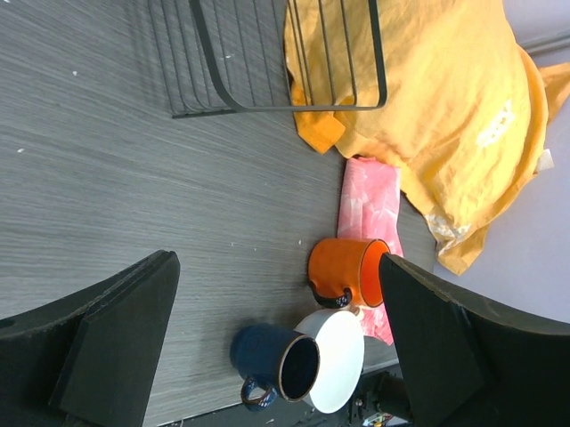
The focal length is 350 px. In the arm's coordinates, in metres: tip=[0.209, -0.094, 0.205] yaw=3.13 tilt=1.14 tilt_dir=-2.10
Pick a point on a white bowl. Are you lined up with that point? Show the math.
White bowl: at (335, 329)
Where the gripper would land if lowered straight down: (101, 243)
Gap right in the picture ≈ 0.246 m
Gap up in the picture ≈ -0.108 m
Picture right, in the arm's axes = (cos(yaw), sin(yaw)) = (cos(3.13), sin(3.13)) = (-1.000, 0.012)
Picture up, in the arm's axes = (-sin(yaw), cos(yaw)) = (-0.012, -1.000)
Move = gap right * picture right + gap up * picture up = 0.246 * (-1.000, 0.012) + (-0.108) * (-0.012, -1.000) = (-0.245, 0.111) m
Goal = tip + move = (0.209, -0.094) + (-0.245, 0.111) = (-0.036, 0.017) m
Distance to move = sqrt((-0.245)^2 + 0.111^2) = 0.269 m
Lined up (within 0.02 m)? 0.269 >= 0.02, so no
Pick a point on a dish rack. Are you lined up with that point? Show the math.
Dish rack: at (244, 67)
Where the gripper would land if lowered straight down: (101, 243)
Gap right in the picture ≈ 0.148 m
Gap up in the picture ≈ 0.195 m
Picture right, in the arm's axes = (cos(yaw), sin(yaw)) = (cos(3.13), sin(3.13)) = (-1.000, 0.012)
Picture up, in the arm's axes = (-sin(yaw), cos(yaw)) = (-0.012, -1.000)
Move = gap right * picture right + gap up * picture up = 0.148 * (-1.000, 0.012) + 0.195 * (-0.012, -1.000) = (-0.150, -0.193) m
Goal = tip + move = (0.209, -0.094) + (-0.150, -0.193) = (0.059, -0.287) m
Distance to move = sqrt((-0.150)^2 + (-0.193)^2) = 0.244 m
Lined up (within 0.02 m)? 0.244 >= 0.02, so no
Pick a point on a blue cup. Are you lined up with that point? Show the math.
Blue cup: at (276, 359)
Where the gripper would land if lowered straight down: (101, 243)
Gap right in the picture ≈ 0.133 m
Gap up in the picture ≈ -0.111 m
Picture right, in the arm's axes = (cos(yaw), sin(yaw)) = (cos(3.13), sin(3.13)) = (-1.000, 0.012)
Picture up, in the arm's axes = (-sin(yaw), cos(yaw)) = (-0.012, -1.000)
Move = gap right * picture right + gap up * picture up = 0.133 * (-1.000, 0.012) + (-0.111) * (-0.012, -1.000) = (-0.132, 0.113) m
Goal = tip + move = (0.209, -0.094) + (-0.132, 0.113) = (0.077, 0.019) m
Distance to move = sqrt((-0.132)^2 + 0.113^2) = 0.174 m
Lined up (within 0.02 m)? 0.174 >= 0.02, so no
